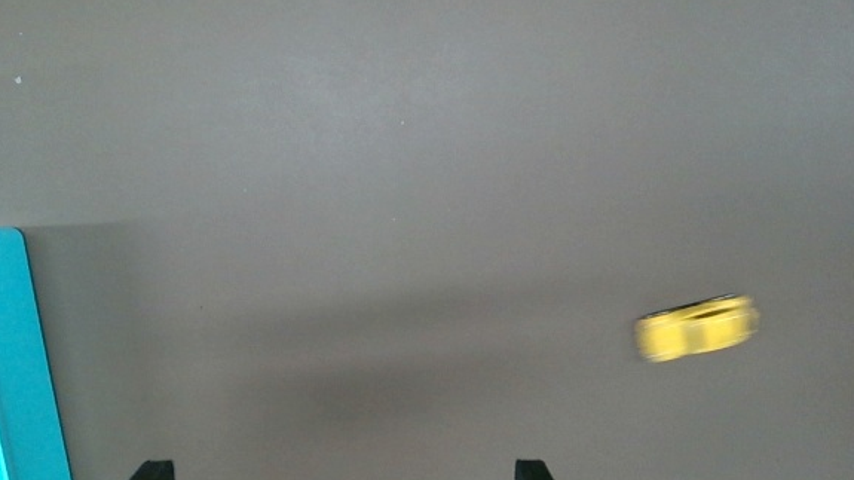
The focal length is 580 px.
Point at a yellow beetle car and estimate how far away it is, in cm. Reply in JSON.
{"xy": [721, 321], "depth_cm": 58.0}
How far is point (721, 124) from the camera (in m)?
0.561
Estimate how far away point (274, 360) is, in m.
0.585
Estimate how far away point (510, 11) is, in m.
0.544
